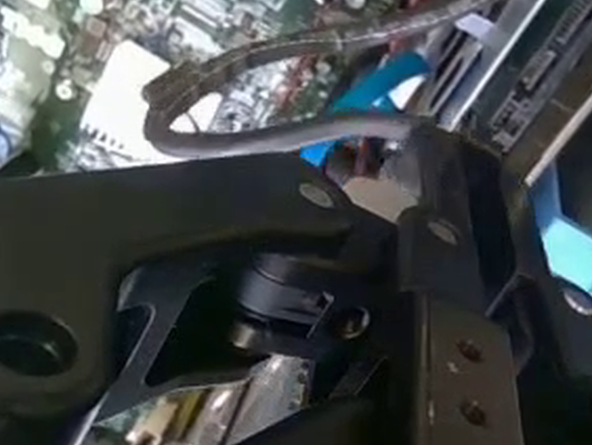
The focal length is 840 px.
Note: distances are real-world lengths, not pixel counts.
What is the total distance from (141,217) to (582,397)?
56mm

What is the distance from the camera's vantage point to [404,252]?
0.11 m

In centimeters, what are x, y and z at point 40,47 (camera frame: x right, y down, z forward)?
(-10.2, -7.1, 35.7)

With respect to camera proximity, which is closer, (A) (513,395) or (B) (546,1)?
(A) (513,395)

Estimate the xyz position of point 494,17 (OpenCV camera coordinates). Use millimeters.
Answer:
(55, -57, 226)

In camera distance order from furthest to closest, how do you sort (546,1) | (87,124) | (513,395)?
(87,124)
(546,1)
(513,395)

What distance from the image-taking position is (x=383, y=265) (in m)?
0.11

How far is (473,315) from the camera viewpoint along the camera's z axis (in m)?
0.10

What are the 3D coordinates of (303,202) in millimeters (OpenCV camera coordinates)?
(1, -3, 111)

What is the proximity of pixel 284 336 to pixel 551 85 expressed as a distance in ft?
0.34

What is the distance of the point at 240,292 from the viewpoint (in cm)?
11.0

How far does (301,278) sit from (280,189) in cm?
1.2

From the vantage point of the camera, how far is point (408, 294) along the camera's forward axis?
10.0 cm

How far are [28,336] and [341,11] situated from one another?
0.26m

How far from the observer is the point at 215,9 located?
0.33m

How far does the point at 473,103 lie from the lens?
0.638 feet

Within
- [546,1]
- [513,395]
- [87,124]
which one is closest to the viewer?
[513,395]

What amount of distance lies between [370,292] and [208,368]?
0.02m

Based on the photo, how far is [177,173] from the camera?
10.6cm

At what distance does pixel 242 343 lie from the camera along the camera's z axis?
11.3 cm

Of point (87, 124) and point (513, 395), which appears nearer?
point (513, 395)

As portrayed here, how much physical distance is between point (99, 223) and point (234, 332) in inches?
1.09

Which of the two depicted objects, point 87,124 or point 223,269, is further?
point 87,124
